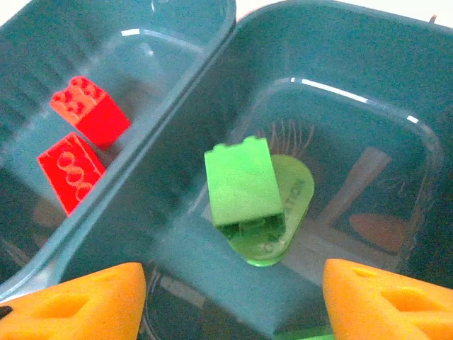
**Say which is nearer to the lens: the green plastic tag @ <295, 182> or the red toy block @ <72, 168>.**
The green plastic tag

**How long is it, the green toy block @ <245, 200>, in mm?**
Approx. 48 millimetres

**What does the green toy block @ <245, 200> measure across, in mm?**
Approx. 31 millimetres

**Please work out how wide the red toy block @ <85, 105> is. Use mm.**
Approx. 31 millimetres

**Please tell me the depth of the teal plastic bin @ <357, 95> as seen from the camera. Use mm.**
Approx. 203 millimetres

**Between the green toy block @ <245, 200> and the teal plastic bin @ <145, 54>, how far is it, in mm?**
Approx. 198 millimetres

